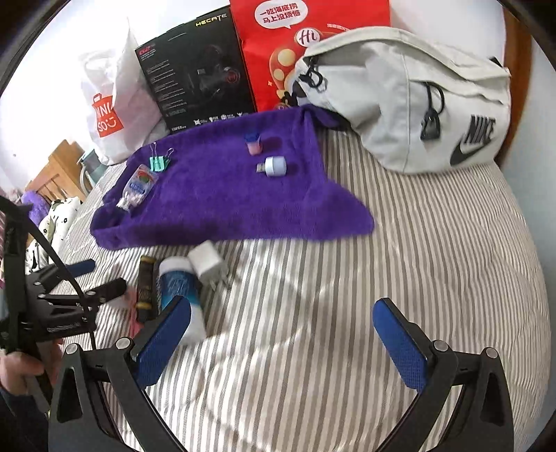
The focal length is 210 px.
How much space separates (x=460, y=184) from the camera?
21.4 centimetres

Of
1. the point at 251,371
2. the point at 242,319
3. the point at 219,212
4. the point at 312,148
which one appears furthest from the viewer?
the point at 312,148

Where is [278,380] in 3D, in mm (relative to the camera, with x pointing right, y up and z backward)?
(-3, -111, -139)

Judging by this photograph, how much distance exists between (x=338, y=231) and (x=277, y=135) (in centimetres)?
19.7

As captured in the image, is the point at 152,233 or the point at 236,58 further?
the point at 236,58

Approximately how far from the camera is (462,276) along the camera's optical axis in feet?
0.50

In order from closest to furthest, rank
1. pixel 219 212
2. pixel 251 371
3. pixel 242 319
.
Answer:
pixel 251 371, pixel 242 319, pixel 219 212

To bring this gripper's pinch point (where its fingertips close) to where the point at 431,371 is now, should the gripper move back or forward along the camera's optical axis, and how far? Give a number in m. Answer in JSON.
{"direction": "back", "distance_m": 0.078}

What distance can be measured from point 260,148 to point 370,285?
0.23 m

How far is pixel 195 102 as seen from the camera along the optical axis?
1.069ft

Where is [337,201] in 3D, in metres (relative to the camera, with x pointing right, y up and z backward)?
(0.049, 0.031, -0.185)

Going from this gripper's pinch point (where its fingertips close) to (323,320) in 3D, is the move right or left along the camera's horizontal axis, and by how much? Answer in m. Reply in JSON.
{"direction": "right", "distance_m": 0.032}

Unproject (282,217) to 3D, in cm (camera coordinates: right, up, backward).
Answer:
(0.0, 1.7, -18.9)

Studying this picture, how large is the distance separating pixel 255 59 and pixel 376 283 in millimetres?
343

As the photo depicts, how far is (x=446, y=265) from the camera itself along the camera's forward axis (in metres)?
0.16

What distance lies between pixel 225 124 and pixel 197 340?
31.1cm

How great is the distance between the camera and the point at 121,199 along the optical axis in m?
0.25

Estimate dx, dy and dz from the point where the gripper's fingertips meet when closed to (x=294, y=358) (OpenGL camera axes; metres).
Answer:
(0.008, -0.058, -0.018)

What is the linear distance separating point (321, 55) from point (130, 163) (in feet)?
1.18

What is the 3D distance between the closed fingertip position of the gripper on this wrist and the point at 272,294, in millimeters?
53

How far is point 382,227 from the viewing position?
0.652 feet

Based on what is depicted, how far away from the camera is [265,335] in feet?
0.53

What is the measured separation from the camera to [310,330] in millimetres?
158

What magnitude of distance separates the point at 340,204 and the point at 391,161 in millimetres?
109

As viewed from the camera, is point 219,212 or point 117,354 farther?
point 219,212

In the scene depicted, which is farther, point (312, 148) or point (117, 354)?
point (312, 148)

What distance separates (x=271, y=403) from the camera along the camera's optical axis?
5.06 inches
